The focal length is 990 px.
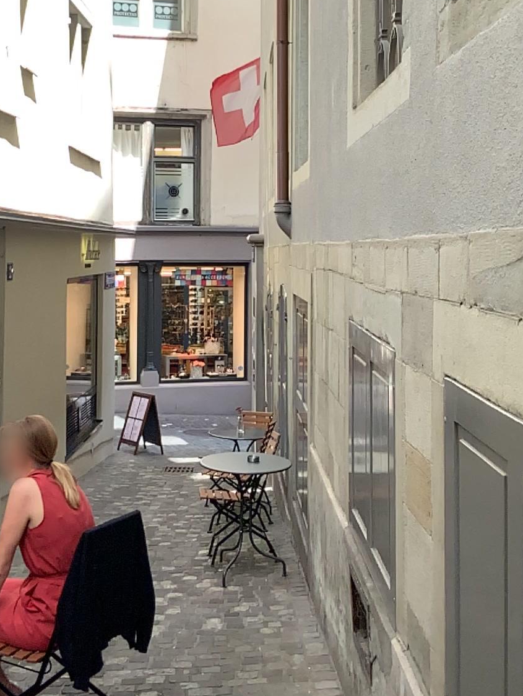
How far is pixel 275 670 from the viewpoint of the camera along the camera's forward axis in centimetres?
450

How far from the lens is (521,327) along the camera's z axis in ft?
5.91

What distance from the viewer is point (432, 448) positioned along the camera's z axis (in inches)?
101

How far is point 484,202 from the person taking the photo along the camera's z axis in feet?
6.80

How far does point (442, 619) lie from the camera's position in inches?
95.6

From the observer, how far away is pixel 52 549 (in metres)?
3.69

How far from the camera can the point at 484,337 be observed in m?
2.06

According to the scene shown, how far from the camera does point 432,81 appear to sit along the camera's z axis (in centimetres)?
252
